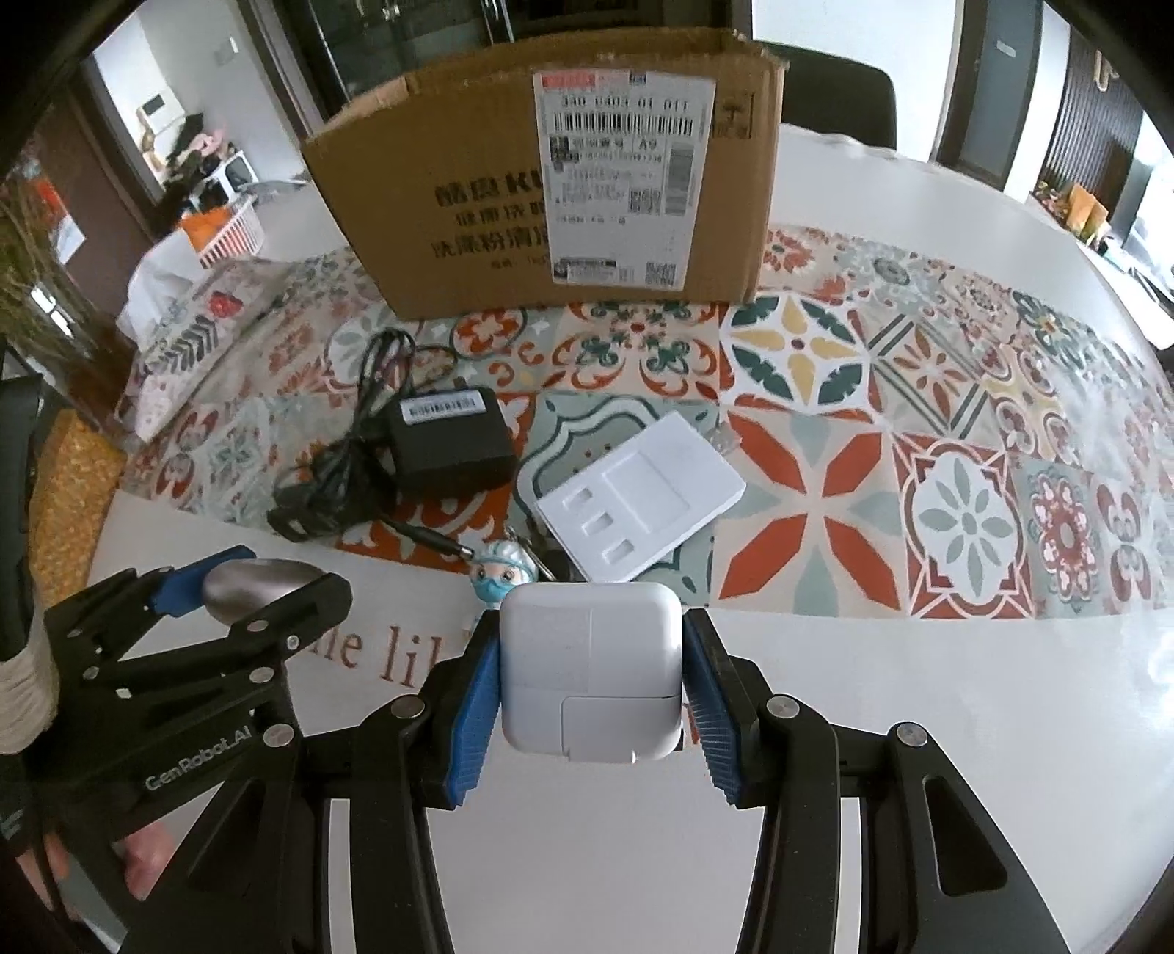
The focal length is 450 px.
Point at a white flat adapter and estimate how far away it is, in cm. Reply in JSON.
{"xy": [635, 500], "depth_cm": 18.2}
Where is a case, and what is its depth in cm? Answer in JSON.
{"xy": [253, 580], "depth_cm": 13.5}
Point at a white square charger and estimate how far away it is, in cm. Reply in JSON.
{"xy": [591, 672], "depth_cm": 9.5}
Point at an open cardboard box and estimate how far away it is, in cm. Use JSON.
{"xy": [558, 177], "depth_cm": 16.9}
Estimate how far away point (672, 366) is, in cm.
23.0
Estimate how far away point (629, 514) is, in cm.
18.0
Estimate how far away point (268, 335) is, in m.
0.31
